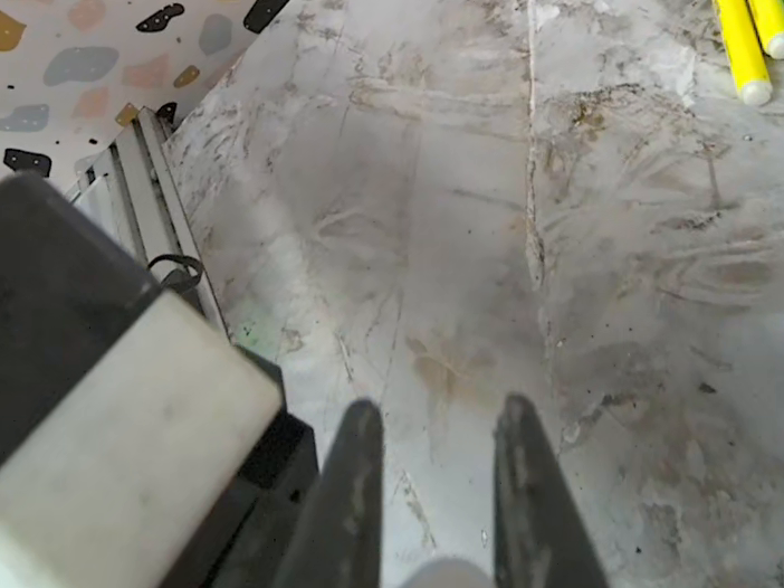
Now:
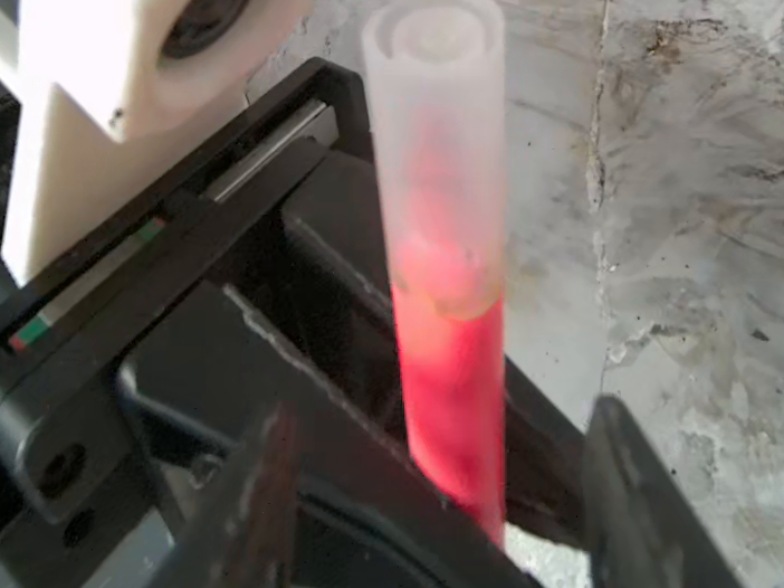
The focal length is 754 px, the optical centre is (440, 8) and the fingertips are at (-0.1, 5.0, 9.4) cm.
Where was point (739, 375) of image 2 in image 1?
[692, 433]
